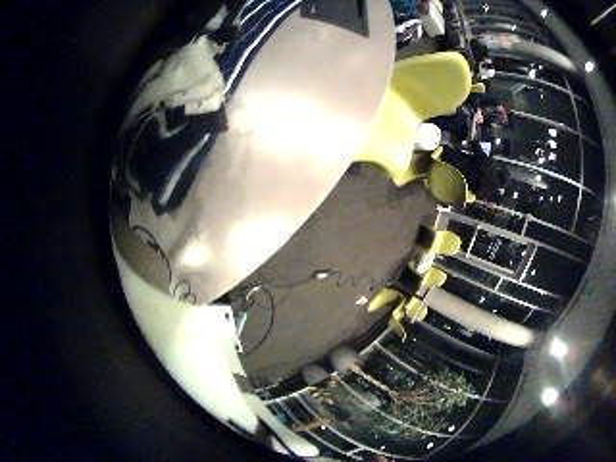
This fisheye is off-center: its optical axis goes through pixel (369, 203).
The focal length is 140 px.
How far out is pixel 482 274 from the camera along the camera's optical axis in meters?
4.08

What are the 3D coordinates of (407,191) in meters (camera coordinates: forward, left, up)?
(1.920, -0.508, 0.162)

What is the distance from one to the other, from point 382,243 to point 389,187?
723mm

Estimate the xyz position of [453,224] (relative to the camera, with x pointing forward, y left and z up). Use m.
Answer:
(4.524, -2.878, -0.715)

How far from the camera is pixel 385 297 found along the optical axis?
2.20 meters

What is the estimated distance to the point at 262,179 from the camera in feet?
0.46

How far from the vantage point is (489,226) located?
2573 millimetres

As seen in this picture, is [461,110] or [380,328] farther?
[380,328]

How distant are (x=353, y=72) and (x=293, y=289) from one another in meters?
1.42

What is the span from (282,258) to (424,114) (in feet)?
4.55

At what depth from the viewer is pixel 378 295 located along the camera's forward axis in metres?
2.21

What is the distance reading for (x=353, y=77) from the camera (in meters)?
0.18

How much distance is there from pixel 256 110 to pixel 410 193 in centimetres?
202.4

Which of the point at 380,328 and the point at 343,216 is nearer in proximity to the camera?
the point at 343,216

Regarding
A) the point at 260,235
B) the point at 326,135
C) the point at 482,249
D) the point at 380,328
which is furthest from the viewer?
the point at 482,249

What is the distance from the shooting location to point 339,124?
193 mm

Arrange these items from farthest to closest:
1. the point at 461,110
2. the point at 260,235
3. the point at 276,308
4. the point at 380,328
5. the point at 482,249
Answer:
the point at 482,249 > the point at 380,328 > the point at 461,110 > the point at 276,308 > the point at 260,235

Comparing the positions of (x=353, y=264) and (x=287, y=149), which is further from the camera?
(x=353, y=264)

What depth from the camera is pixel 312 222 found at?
1.03 meters

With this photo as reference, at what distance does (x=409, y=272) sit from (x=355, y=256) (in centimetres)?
187.4

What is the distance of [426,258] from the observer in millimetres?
3220

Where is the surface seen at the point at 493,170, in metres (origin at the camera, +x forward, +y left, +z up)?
(1.068, -1.161, 0.310)

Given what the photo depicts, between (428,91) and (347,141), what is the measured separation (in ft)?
2.31
